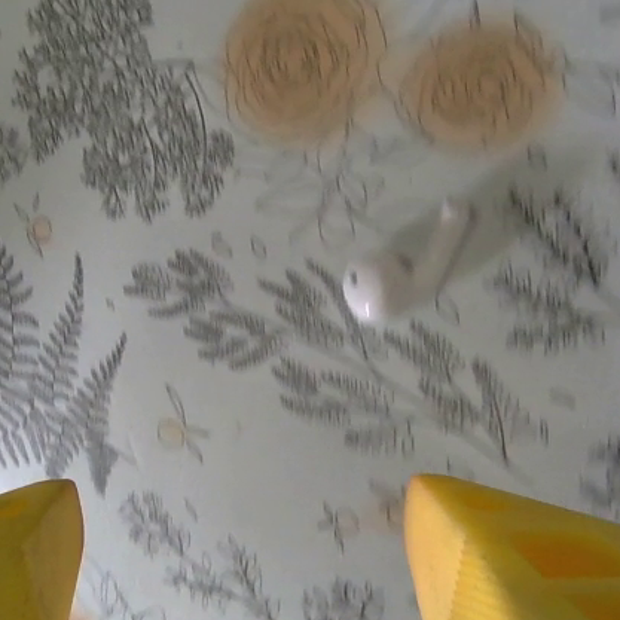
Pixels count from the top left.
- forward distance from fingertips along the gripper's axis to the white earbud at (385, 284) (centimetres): 4.6
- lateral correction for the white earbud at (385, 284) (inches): right 1.3
